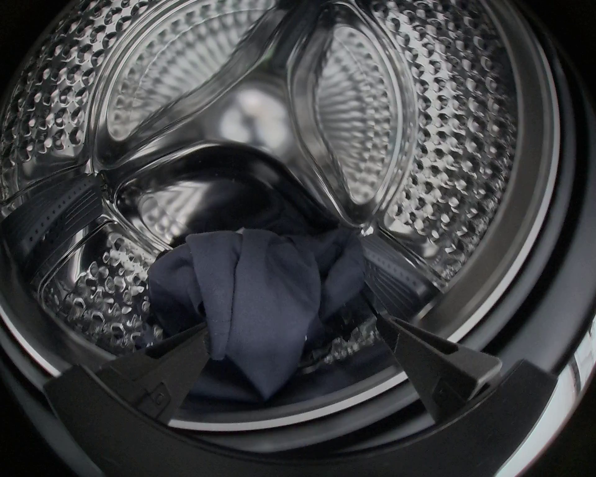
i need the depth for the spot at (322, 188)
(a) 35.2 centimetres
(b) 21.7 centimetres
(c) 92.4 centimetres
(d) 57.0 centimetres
b

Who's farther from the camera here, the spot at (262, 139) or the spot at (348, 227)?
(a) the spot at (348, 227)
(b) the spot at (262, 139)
a

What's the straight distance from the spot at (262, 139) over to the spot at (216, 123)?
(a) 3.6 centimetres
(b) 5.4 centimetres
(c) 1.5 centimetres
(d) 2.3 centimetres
b

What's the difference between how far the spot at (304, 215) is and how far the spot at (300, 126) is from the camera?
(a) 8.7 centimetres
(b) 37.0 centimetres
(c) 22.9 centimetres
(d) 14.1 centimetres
a

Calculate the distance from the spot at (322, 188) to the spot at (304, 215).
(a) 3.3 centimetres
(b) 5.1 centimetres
b

